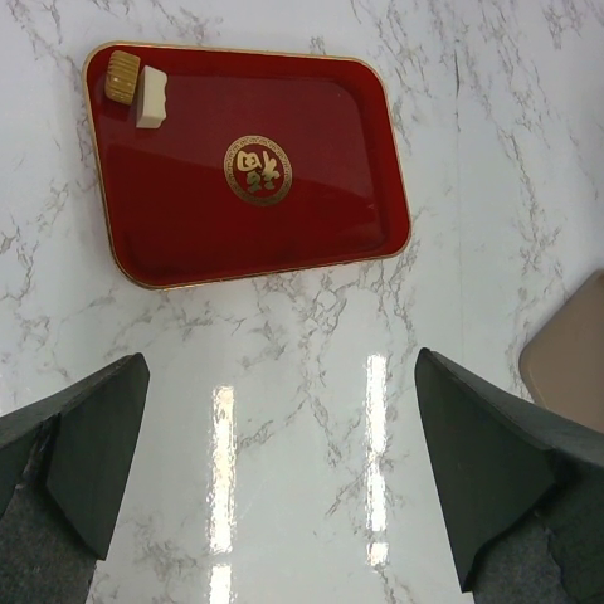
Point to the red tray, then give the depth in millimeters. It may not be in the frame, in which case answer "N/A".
column 352, row 189, 410 mm
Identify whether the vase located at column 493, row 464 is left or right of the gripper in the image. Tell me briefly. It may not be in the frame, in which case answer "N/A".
N/A
